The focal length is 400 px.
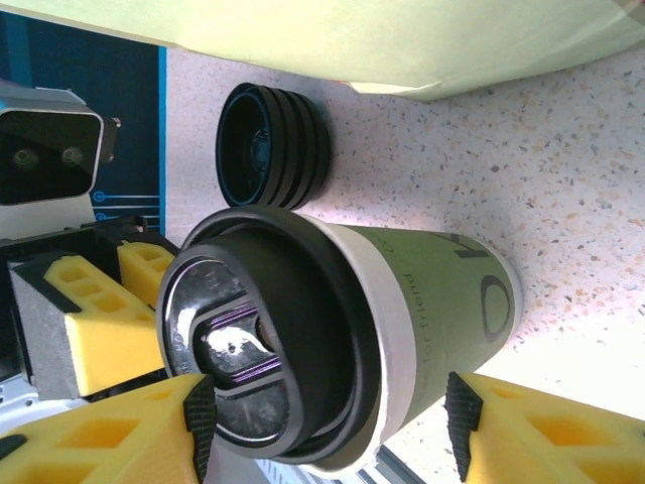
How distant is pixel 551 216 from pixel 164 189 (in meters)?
0.651

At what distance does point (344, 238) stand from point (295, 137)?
0.153 m

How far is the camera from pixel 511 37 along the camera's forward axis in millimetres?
121

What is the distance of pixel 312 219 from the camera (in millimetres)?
128

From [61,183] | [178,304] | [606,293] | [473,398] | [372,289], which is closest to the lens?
[473,398]

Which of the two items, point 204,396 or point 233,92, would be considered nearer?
point 204,396

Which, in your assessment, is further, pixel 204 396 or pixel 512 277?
pixel 512 277

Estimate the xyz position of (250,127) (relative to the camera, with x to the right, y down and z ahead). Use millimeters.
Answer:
(-56, -91, 301)

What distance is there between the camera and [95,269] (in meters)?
0.165

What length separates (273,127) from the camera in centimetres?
24.8

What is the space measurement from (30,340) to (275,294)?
4.69 inches

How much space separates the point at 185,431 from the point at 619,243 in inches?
6.43

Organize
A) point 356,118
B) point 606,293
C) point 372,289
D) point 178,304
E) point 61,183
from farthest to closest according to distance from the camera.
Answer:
point 356,118 → point 61,183 → point 606,293 → point 178,304 → point 372,289

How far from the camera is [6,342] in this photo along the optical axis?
0.172m

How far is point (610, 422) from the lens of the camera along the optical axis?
6.6 cm

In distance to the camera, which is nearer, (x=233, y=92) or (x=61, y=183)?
(x=61, y=183)

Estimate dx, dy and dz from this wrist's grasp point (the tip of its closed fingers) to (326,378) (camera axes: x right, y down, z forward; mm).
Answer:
(-1, 1, 12)

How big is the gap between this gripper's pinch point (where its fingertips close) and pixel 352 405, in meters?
0.018

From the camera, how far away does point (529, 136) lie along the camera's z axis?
0.573 ft

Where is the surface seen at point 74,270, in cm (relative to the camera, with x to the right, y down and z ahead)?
(-10.3, 1.0, 16.2)

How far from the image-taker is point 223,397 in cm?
12.4

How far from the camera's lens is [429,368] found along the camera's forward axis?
0.125 meters

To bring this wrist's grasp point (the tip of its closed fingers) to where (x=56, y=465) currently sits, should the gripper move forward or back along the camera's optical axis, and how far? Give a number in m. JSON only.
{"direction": "back", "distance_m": 0.034}

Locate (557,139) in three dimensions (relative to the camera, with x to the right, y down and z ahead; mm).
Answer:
(99, -45, 166)

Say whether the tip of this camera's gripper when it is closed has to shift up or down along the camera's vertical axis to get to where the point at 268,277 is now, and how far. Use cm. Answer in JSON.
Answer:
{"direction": "up", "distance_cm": 2.6}

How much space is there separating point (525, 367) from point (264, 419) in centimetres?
13.2

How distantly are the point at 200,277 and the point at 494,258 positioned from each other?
130mm
